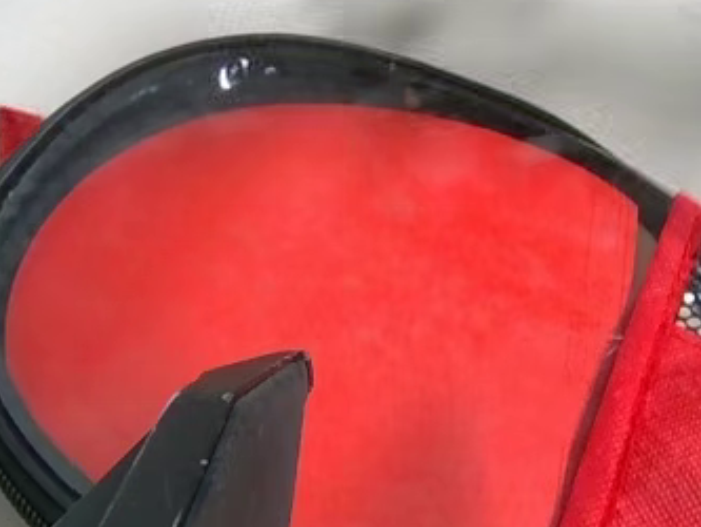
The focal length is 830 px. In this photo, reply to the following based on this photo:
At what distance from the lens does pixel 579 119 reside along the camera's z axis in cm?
26.5

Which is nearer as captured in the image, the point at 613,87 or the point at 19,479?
the point at 19,479

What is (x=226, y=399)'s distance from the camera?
0.263 feet

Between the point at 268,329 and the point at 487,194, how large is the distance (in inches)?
2.84

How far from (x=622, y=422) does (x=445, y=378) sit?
0.136 feet

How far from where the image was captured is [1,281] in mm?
184

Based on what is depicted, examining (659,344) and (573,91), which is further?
(573,91)

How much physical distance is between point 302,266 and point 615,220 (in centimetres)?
8.6

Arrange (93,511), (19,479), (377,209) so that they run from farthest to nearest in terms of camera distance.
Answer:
(377,209) > (19,479) > (93,511)

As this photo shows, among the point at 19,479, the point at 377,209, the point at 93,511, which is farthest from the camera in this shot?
the point at 377,209

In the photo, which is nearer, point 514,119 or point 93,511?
point 93,511

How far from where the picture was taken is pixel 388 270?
0.21 m

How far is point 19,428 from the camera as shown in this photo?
0.523 feet

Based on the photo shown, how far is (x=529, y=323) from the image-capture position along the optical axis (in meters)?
0.20

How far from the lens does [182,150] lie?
8.59 inches

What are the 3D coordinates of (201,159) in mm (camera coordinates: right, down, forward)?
(-37, -26, 218)

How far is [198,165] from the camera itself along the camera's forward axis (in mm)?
216

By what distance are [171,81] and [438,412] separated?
0.11 meters

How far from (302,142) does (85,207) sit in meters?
0.06

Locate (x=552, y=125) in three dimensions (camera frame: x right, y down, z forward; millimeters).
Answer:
(59, -40, 239)

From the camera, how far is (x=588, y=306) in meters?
0.20

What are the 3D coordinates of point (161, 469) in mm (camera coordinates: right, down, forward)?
(-16, 17, 71)
